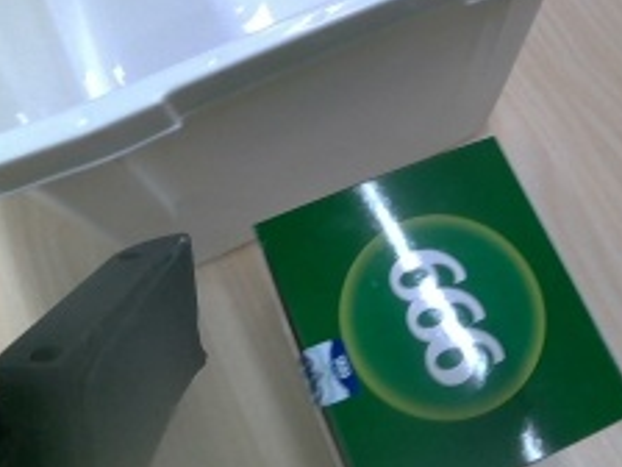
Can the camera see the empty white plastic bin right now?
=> Yes
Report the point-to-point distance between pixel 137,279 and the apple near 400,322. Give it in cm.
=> Can't see any apple
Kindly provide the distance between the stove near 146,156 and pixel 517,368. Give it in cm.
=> Not visible
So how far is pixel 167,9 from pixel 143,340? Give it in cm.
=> 23.9cm
